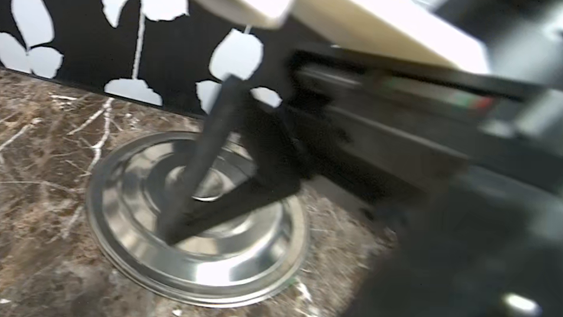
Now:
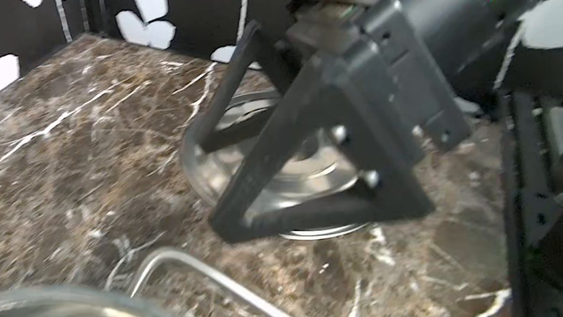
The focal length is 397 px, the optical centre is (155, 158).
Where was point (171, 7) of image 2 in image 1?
[58, 32]
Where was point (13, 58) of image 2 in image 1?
out of view
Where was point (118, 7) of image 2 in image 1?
out of view
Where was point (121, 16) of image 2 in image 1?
out of view
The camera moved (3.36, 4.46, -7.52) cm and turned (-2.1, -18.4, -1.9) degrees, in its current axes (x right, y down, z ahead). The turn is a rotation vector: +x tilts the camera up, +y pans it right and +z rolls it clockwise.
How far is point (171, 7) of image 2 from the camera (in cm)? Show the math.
Match in image 1: (58, 32)
Lens distortion: small, but non-square pixels can throw off triangulation
Depth by eye ≈ 78.6 cm
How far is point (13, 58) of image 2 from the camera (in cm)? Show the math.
Match in image 1: out of view, so can't triangulate
Depth by eye ≈ 73.6 cm
